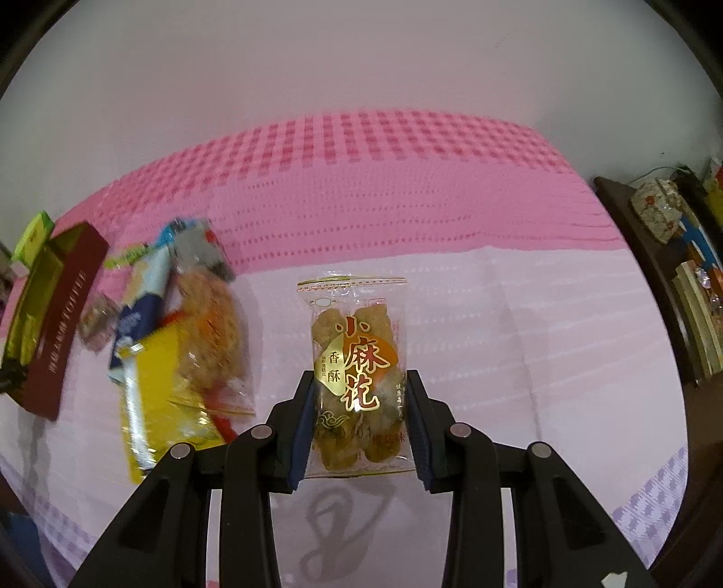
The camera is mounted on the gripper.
distance camera to the spot at [499, 99] - 30.4 cm.
distance camera to the spot at [321, 325] - 11.8 cm.
distance camera to the spot at [138, 239] - 23.6 cm.
distance camera to the spot at [318, 448] - 9.6 cm.
distance camera to the spot at [325, 455] - 9.5 cm.
distance camera to the spot at [222, 151] - 30.4 cm.
camera range to the spot at [503, 342] - 17.1 cm.
